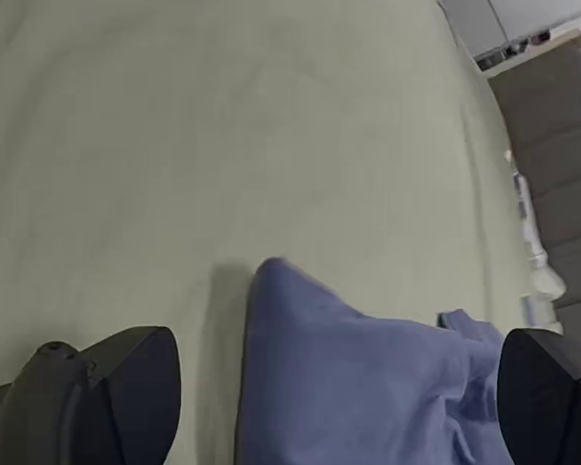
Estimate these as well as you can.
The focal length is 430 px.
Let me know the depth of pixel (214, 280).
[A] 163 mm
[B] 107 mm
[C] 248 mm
A
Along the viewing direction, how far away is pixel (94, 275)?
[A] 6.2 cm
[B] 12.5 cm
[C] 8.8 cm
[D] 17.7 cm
B
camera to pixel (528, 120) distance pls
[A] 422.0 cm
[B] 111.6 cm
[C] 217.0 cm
B
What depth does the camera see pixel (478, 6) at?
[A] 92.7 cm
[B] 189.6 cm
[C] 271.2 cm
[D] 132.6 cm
C
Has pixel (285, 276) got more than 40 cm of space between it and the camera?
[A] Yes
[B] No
B
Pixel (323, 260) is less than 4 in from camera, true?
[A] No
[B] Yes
A
